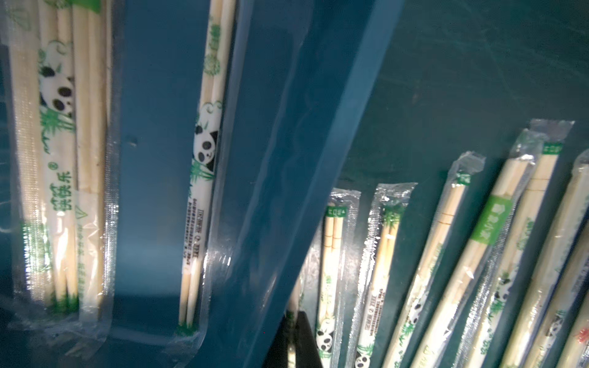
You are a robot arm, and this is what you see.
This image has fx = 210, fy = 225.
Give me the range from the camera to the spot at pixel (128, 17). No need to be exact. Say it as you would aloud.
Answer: eight centimetres
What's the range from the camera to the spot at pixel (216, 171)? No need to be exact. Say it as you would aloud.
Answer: ten centimetres
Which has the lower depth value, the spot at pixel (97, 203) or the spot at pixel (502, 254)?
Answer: the spot at pixel (97, 203)
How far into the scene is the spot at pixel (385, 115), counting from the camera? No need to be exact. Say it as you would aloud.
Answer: eleven centimetres
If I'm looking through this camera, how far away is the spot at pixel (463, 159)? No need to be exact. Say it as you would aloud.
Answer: twelve centimetres
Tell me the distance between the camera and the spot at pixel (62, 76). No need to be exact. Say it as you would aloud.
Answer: eight centimetres
